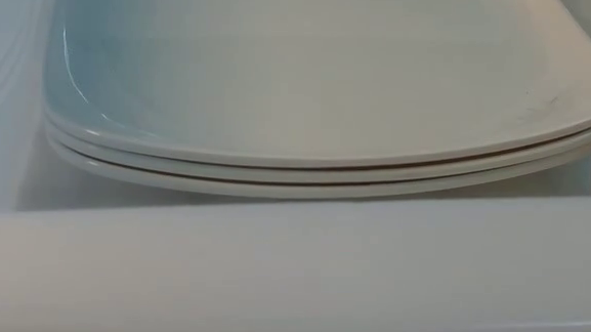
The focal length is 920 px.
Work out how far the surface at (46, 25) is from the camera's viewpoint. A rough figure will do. Around 41cm.
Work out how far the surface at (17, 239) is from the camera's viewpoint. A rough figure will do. Around 14cm.
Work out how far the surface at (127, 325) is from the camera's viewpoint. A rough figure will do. Around 13cm.
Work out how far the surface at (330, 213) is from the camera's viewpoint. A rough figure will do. Around 15cm.
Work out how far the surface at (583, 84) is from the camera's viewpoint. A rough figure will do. Around 38cm.
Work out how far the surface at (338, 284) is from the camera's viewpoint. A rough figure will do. Around 13cm.
